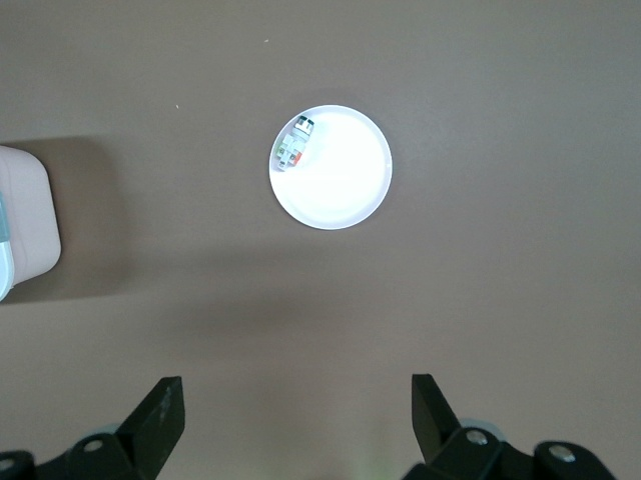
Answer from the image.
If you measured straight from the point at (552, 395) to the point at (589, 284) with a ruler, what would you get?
Approximately 19.5 cm.
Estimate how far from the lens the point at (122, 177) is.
Its depth is about 60.7 cm.
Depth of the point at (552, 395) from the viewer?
Roughly 63.8 cm.
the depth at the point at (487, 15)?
Maybe 56.0 cm.
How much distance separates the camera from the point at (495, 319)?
62.3 cm, roughly.
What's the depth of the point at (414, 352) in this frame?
It's 63.4 cm away.
